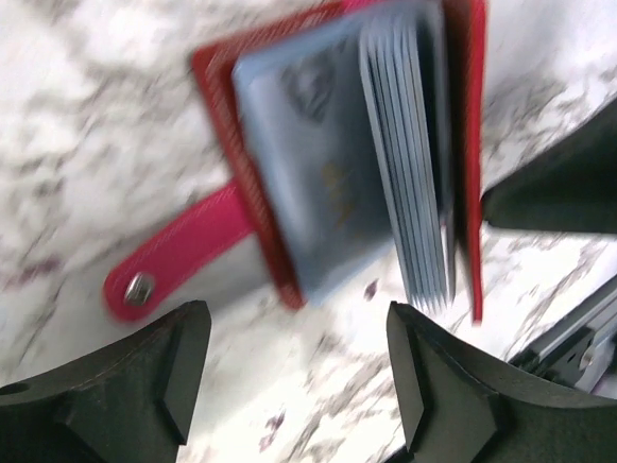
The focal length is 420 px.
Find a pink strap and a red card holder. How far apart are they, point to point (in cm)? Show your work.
Pink strap: at (213, 223), depth ≈ 14.4 cm
Red card holder: at (238, 211), depth ≈ 14.8 cm
Gap across the image ≈ 0.9 cm
Depth gap = 14.8 − 14.4 = 0.4 cm
Straight-line distance = √(gap across the image² + depth gap²) = √(0.9² + 0.4²) = 1.0 cm
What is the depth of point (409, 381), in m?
0.127
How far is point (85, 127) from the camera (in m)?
0.113
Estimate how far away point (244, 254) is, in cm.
15.7
